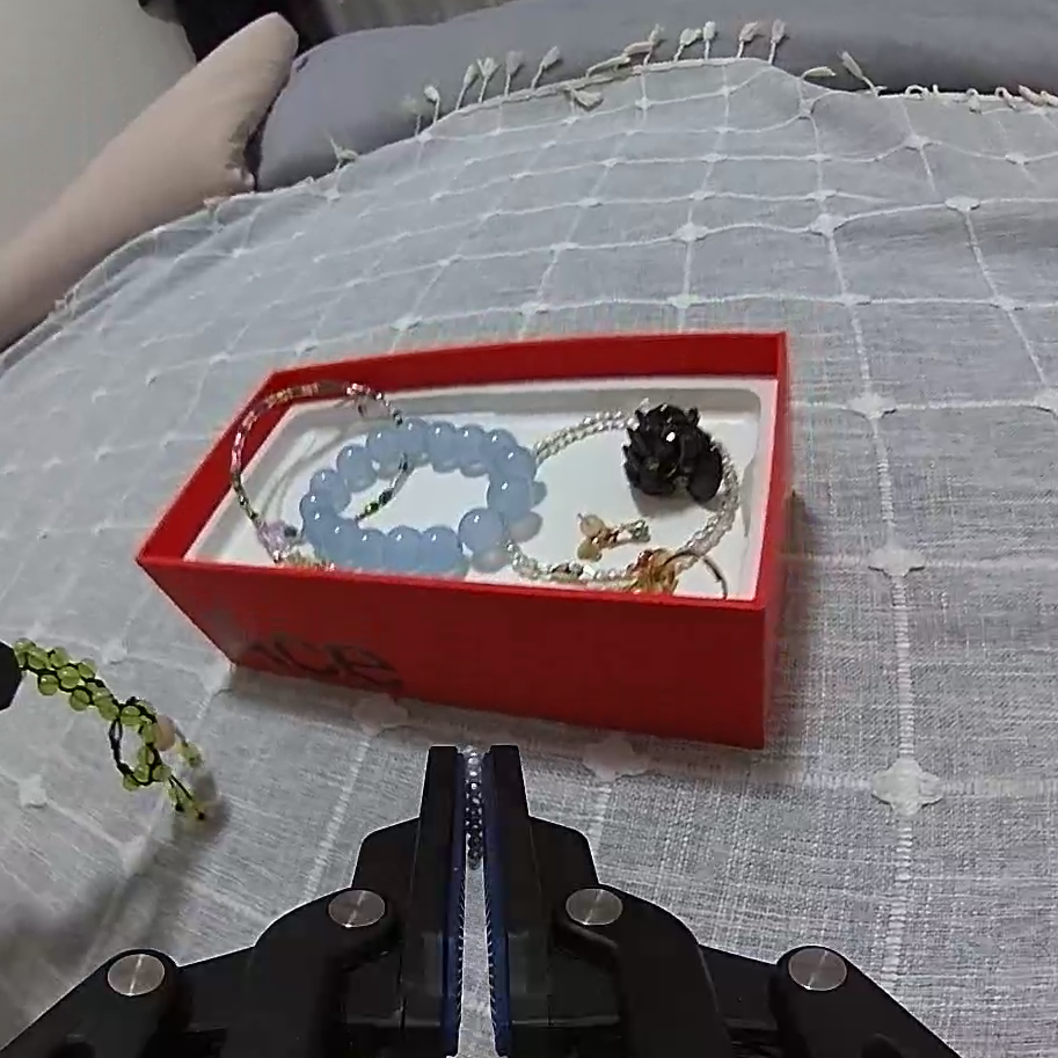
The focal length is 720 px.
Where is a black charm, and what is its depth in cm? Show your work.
Pixel: (664, 454)
Edge pixels: (626, 445), (726, 460)
Span in the image = √((726 - 626)² + (460 - 445)²) = 101 px
Real span ≈ 2.5 cm
Depth = focal length × real span / span in the image = 720 × 2.5 / 101 = 17.8 cm
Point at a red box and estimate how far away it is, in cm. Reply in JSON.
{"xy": [506, 643], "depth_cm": 16.1}
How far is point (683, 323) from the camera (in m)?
0.277
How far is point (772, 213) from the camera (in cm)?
32.0
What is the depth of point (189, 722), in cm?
23.4
